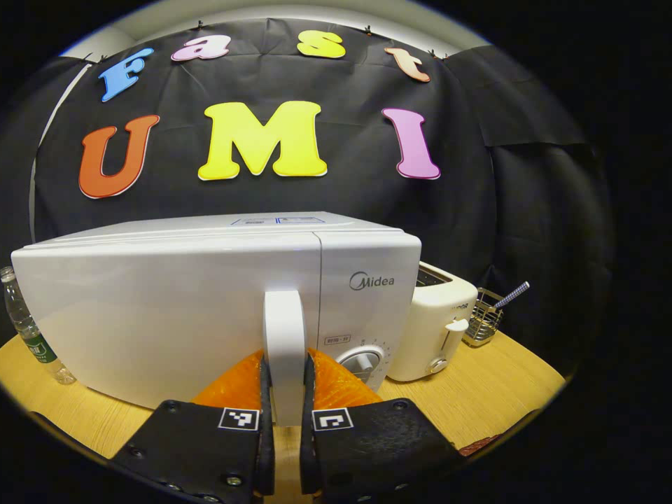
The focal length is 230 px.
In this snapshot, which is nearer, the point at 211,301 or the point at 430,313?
the point at 211,301

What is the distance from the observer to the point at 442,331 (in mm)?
230

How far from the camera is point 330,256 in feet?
0.408

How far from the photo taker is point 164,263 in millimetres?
96

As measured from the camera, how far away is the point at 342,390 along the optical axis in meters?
0.087

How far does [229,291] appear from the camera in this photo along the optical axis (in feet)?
0.365

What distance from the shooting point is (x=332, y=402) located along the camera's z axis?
0.255ft

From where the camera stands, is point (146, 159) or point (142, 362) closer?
point (142, 362)

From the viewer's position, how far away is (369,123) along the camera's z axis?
23.12 inches

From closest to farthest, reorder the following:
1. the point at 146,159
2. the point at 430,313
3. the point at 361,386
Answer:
1. the point at 361,386
2. the point at 430,313
3. the point at 146,159

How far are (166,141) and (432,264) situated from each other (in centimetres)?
89.8

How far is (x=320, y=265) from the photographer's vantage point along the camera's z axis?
4.87 inches

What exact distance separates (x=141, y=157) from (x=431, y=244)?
2.976 feet

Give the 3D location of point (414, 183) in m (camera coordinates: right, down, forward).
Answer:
(0.247, -0.235, 0.631)

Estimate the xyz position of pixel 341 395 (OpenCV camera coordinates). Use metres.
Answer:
(0.006, 0.074, 0.083)

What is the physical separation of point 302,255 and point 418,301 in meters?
0.163

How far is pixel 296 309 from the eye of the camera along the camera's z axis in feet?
0.360

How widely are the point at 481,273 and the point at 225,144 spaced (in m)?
1.000

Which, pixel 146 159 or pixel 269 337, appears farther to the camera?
pixel 146 159

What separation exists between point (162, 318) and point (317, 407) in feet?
0.354

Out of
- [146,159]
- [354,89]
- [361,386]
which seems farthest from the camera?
[354,89]

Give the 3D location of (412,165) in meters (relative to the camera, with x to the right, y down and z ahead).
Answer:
(0.250, -0.299, 0.624)

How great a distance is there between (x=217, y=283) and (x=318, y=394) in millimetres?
84
